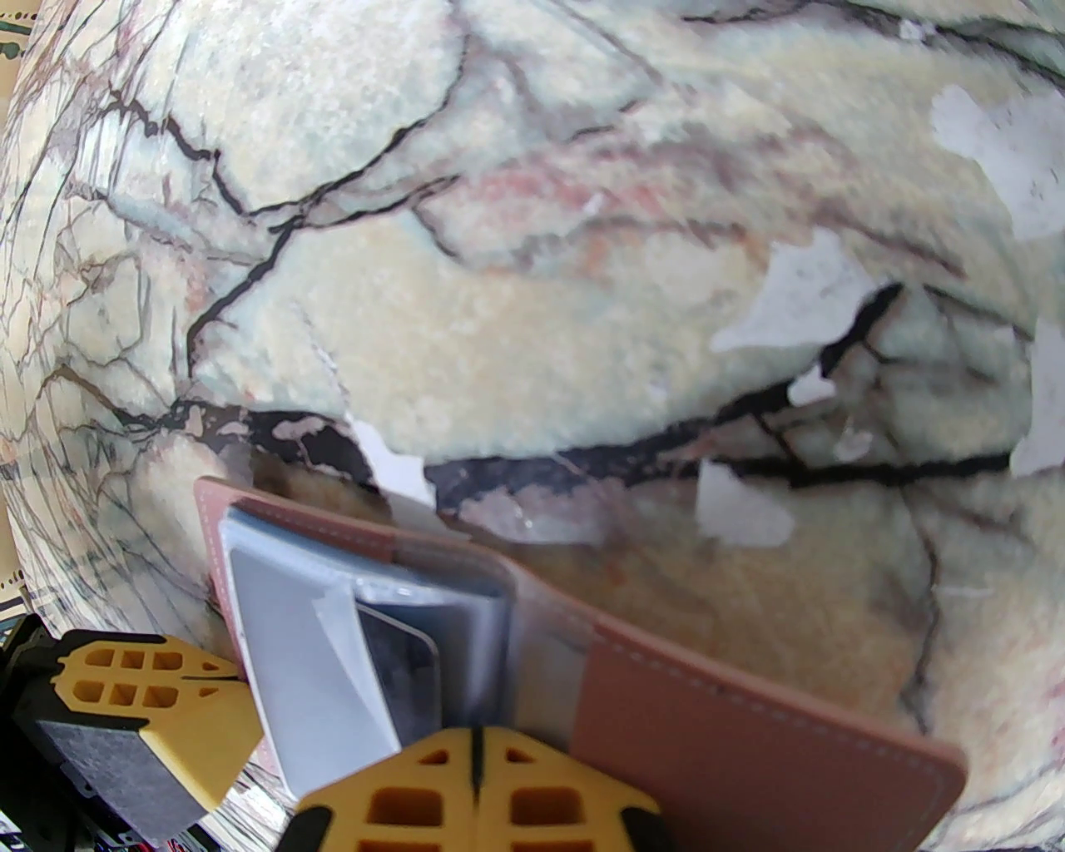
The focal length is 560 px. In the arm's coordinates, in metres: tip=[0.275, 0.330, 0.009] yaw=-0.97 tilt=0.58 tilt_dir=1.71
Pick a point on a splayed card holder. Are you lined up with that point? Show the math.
Splayed card holder: pixel (745, 761)
Spot straight below the gripper: (494, 708)
Error right in the image ≈ 0.043 m
Error up in the image ≈ 0.014 m, after correcting for the viewing angle (in raw pixels, the point is below the landing spot)
Image right, in the arm's axes = (cos(yaw), sin(yaw)) = (cos(-0.97), sin(-0.97)) = (0.565, -0.825)
Image up, in the arm's axes = (-sin(yaw), cos(yaw)) = (0.825, 0.565)
Move = error right · image right + error up · image up = 0.043 · (0.565, -0.825) + 0.014 · (0.825, 0.565) = (0.036, -0.028) m
Target = tip + move = (0.275, 0.330) + (0.036, -0.028) = (0.311, 0.302) m
Length of the move = √(0.036² + (-0.028)²) = 0.046 m
Lined up (within 0.02 m)? 0.046 ≥ 0.02, so no
